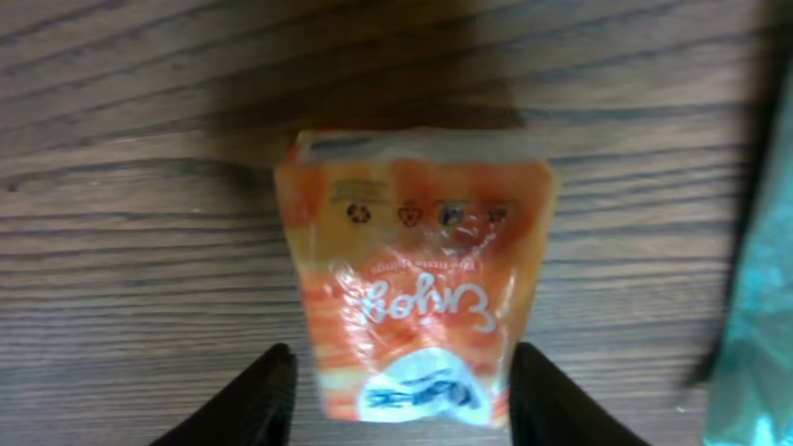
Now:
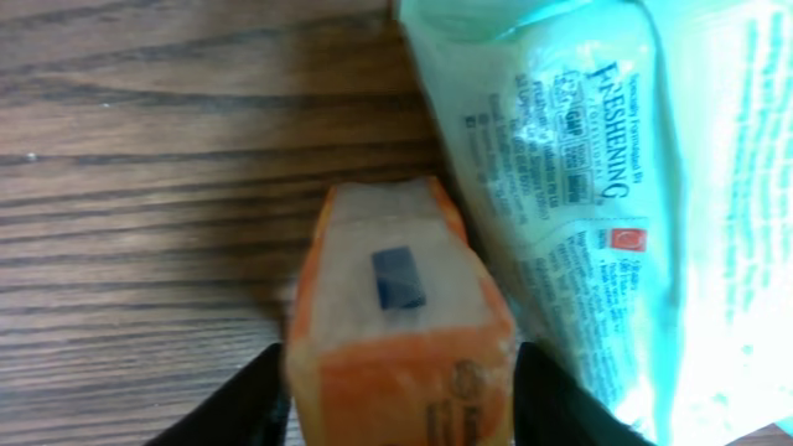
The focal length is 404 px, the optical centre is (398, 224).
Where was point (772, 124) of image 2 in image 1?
out of view
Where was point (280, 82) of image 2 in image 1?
[645, 96]
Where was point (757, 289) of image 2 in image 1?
out of view
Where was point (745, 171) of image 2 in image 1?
out of view
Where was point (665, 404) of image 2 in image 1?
out of view
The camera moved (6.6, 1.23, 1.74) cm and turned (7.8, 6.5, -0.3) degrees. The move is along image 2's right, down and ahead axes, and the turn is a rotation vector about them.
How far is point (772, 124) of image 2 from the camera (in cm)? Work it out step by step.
Match in image 1: out of view, so can't triangulate
Depth ≈ 6.3 cm
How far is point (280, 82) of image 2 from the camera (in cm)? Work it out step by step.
Match in image 1: (645, 96)
Lens distortion: small
Corrected for the turn = (645, 96) rotated by (-7.8, -6.5, 0.3) degrees = (580, 161)
Shift in x = 580 - 280 = 300 px
Pixels from centre = 580 - 398 = 182 px
Depth = (focal length × move right - pixels from centre × move ahead) / shift = (404 × 6.6 - 182 × 1.74) / 300 = (2666.4 - 316.68) / 300 = 2349.72 / 300 = 7.8 cm
